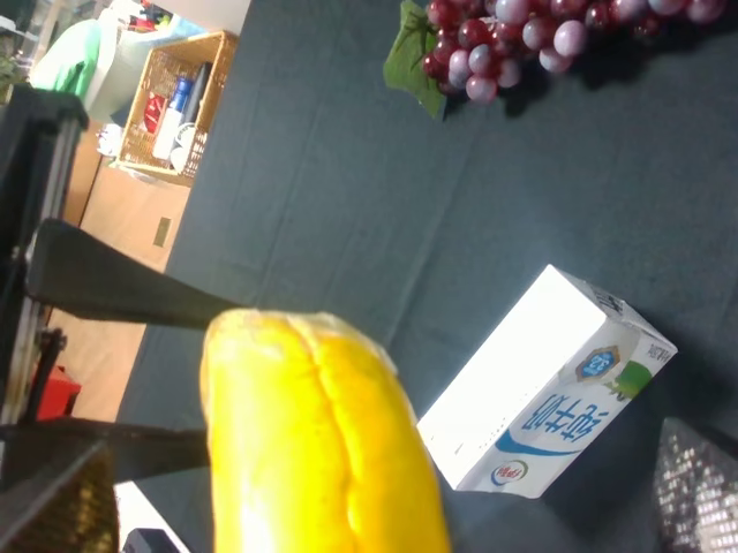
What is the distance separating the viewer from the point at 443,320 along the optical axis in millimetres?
451

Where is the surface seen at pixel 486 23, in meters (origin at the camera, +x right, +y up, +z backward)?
(0.072, 0.160, -0.444)

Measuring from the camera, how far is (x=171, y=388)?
2.293ft

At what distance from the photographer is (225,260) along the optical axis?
68.5 centimetres

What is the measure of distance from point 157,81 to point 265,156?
917mm

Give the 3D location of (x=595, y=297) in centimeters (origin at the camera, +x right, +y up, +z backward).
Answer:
(10.2, -0.9, -32.0)

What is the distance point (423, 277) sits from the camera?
0.475 meters

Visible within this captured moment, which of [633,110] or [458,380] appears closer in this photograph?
[458,380]

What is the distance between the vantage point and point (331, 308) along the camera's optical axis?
54.1 centimetres

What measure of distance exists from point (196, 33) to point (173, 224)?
4.332ft

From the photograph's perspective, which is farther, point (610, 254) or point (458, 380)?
point (610, 254)

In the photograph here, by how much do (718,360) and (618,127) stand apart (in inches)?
5.64

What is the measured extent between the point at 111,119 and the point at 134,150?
168mm

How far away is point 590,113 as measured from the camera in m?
0.411

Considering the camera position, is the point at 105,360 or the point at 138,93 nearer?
the point at 138,93

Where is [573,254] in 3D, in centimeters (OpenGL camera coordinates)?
(11.3, 1.3, -39.3)

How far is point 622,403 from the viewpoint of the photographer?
1.116 feet

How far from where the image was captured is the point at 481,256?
442 millimetres

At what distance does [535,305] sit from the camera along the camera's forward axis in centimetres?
32.3

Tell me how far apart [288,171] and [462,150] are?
213 millimetres

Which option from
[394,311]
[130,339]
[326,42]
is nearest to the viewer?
[394,311]

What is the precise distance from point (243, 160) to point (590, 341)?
1.619 ft

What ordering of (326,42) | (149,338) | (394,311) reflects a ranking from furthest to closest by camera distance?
(149,338) > (326,42) > (394,311)
